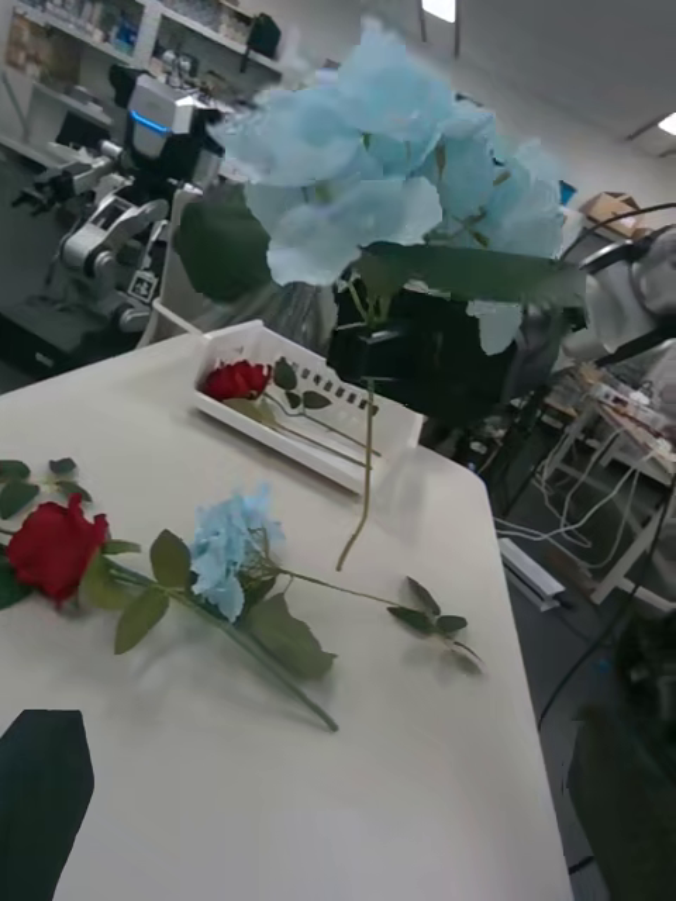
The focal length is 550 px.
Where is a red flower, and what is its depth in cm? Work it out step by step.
Pixel: (58, 544)
Opposite edges: (30, 587), (81, 504)
Size in pixels = sqrt((81 - 30)**2 + (587 - 504)**2) = 97 px
True size ~ 7.4 cm
Distance = focal length * true size / size in pixels = 550 * 7.4 / 97 = 42.0 cm
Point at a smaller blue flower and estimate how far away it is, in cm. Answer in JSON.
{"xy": [234, 541], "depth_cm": 50.7}
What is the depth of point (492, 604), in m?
0.765
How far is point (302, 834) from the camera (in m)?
0.379
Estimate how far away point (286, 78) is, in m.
5.024
